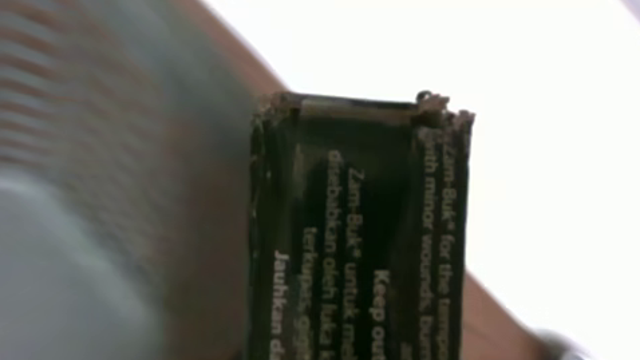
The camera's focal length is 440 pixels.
### Tell me which of the spot at pixel (382, 292) and the spot at pixel (391, 76) sits nearer to the lens. Reply in plain English.
Between the spot at pixel (382, 292) and the spot at pixel (391, 76), the lens is nearest to the spot at pixel (382, 292).

### Let me know whether the spot at pixel (27, 353) is farther from the camera than 80 centimetres. Reply YES or NO.
NO

### So how far is the spot at pixel (391, 76) from the spot at pixel (327, 280)? Reply in plain English.
The real-world distance between the spot at pixel (391, 76) and the spot at pixel (327, 280) is approximately 48.9 centimetres.

### With the spot at pixel (533, 91) as zero, what's the depth of the spot at pixel (577, 324)? Reply in plain English.
With the spot at pixel (533, 91) set to zero depth, the spot at pixel (577, 324) sits at 15.9 centimetres.

### Distance of the spot at pixel (327, 280) from the lens? Reply in plain English.
The distance between the lens and the spot at pixel (327, 280) is 6.4 centimetres.

### Where along the depth axis is the spot at pixel (343, 288), counting from the camera? Reply in plain English.
Measured from the camera, the spot at pixel (343, 288) is 6.4 centimetres away.

### What's the straight distance from the spot at pixel (343, 288) over to the spot at pixel (27, 353)? Reply in plain English.
The segment joining the spot at pixel (343, 288) and the spot at pixel (27, 353) has a length of 36.9 centimetres.

